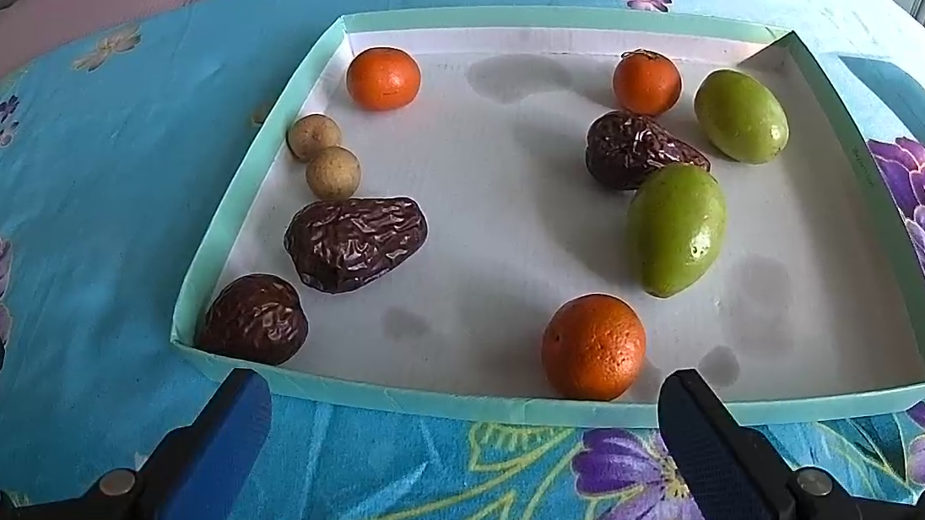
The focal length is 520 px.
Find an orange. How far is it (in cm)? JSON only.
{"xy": [597, 336], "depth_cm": 14.7}
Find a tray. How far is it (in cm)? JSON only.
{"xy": [812, 316], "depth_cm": 17.3}
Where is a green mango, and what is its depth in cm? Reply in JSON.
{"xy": [676, 218], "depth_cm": 17.2}
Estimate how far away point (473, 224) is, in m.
0.220
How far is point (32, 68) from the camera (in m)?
0.417
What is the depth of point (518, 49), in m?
0.302
